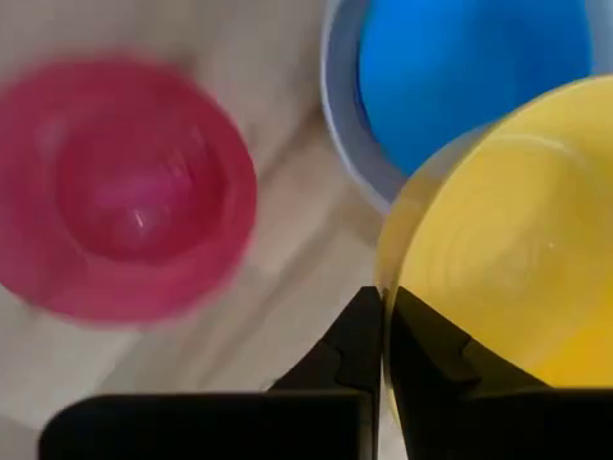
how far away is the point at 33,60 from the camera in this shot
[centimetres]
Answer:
21.2
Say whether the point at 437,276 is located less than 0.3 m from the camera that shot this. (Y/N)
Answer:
Y.
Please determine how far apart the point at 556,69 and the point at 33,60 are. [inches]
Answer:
10.3
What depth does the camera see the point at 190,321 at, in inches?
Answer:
9.8
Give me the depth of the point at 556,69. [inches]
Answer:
8.2
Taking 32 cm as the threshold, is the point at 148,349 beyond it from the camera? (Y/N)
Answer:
N.
